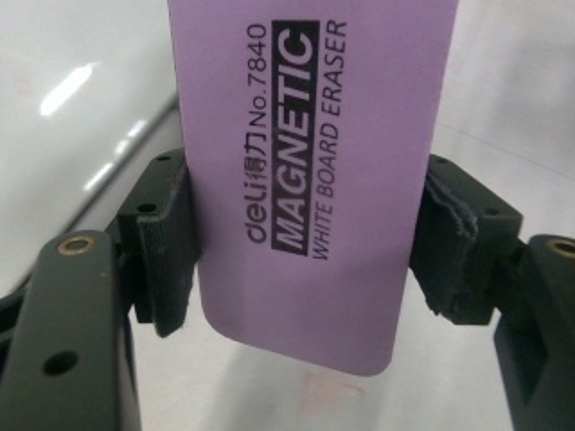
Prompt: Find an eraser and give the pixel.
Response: 315,135

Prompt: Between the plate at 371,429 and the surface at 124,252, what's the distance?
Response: I don't see the plate anywhere in the frame.

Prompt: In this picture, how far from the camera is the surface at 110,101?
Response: Estimated at 222 mm.

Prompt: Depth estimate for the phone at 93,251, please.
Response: I can't find the phone in this picture.

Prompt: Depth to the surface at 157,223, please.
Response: 77 mm or so.

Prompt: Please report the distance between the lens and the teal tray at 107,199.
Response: This photo doesn't show any teal tray.

